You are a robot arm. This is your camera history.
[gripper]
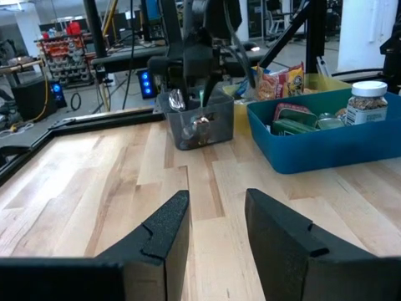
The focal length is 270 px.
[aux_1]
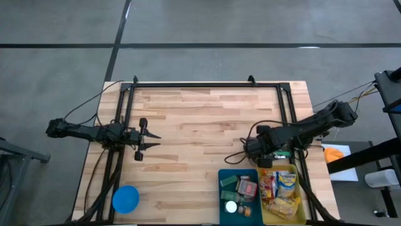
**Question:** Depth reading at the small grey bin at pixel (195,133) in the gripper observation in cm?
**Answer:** 53 cm

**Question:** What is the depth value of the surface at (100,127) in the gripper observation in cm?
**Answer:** 74 cm

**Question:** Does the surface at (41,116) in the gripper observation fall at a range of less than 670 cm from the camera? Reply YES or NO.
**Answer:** YES

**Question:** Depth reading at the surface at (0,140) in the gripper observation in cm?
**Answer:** 354 cm

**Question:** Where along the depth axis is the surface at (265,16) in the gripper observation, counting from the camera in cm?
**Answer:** 460 cm

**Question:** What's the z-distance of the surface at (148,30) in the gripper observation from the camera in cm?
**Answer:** 117 cm

